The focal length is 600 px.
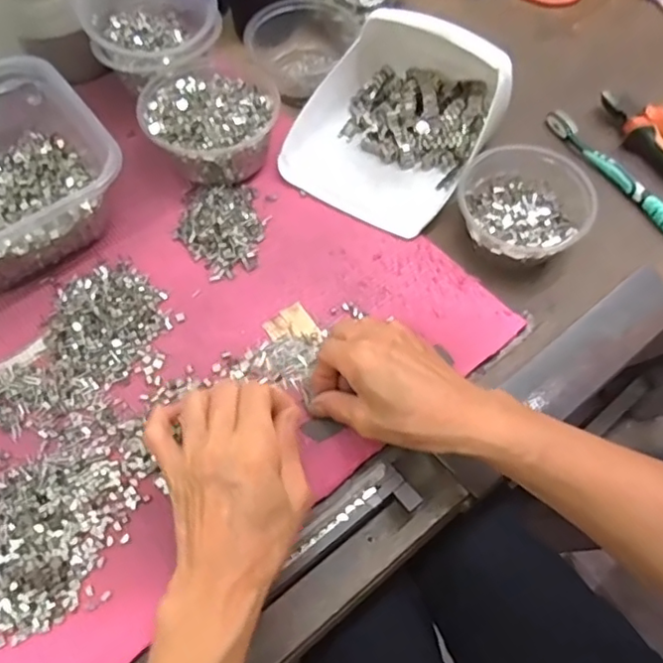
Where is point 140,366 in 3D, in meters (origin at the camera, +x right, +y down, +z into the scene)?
(-0.143, 0.027, 0.454)

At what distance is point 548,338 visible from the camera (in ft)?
1.573

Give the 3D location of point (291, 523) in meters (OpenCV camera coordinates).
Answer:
(-0.022, 0.106, 0.329)

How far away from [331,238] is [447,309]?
0.379 feet

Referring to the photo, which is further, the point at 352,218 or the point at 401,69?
the point at 401,69

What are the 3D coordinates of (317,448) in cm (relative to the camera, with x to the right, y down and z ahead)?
(-1.0, 8.3, 42.6)

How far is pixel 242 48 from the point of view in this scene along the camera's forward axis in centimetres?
58.0

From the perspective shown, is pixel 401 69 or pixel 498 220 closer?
pixel 498 220

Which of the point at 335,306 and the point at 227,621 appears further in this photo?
the point at 335,306

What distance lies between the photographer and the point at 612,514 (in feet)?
1.104

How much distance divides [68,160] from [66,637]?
0.381m

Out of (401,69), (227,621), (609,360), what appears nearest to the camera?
(227,621)

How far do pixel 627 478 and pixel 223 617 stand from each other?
0.234 meters

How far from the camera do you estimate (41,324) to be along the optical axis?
1.564ft

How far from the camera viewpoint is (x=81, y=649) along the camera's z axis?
0.361 meters

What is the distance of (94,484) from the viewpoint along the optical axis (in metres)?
0.408

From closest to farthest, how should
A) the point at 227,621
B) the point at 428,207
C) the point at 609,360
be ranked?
the point at 227,621 < the point at 609,360 < the point at 428,207

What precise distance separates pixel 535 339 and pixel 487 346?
0.043 meters

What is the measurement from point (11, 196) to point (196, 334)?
21.7 cm

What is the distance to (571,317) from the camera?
19.14 inches

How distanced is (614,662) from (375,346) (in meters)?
0.345

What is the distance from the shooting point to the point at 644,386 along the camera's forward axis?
103.1 cm

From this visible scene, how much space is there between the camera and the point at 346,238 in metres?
0.515
